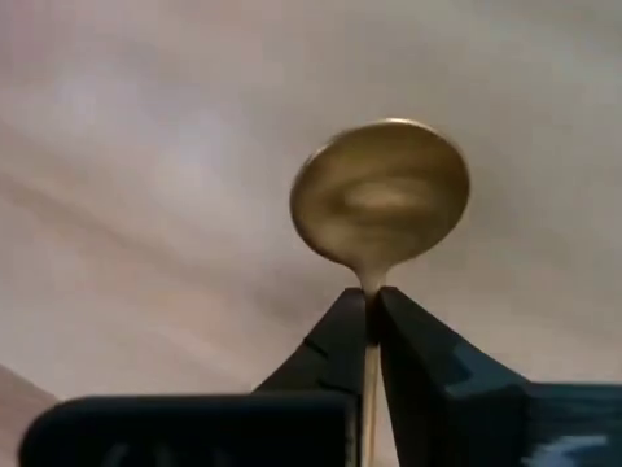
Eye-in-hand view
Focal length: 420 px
Input: Please work out how wide the gold spoon is.
A: 2.4 cm
B: 1.5 cm
C: 3.9 cm
D: 6.4 cm
Output: C
Input: What's the distance from my viewpoint to the gold spoon?
A: 17.6 cm
B: 9.8 cm
C: 31.7 cm
D: 57.2 cm
Output: B
